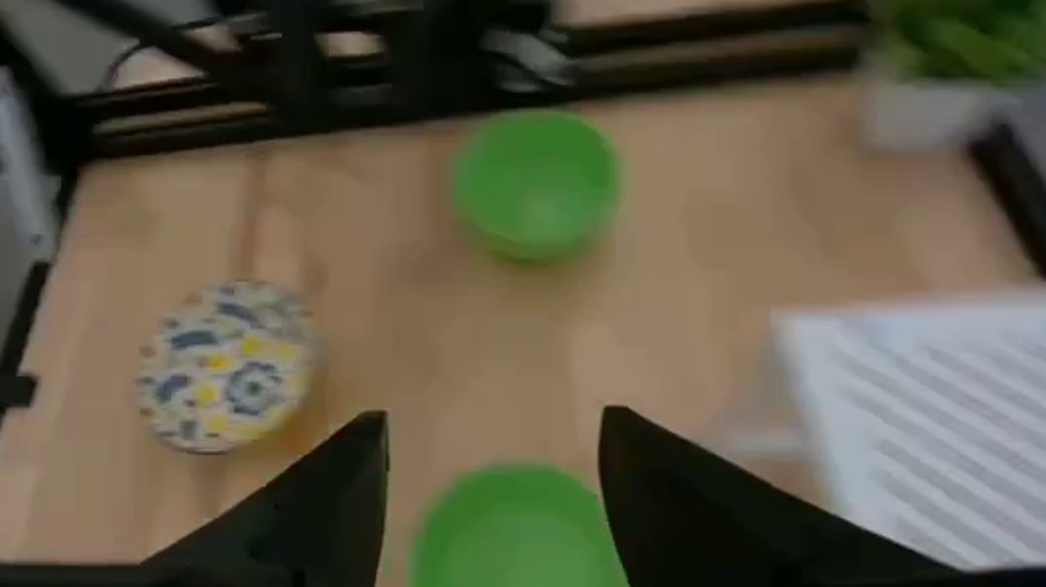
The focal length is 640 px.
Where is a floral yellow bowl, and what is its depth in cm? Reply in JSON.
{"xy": [227, 367], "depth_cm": 45.2}
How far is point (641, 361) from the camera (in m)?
0.428
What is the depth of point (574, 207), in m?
0.482
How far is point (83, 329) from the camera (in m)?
0.517
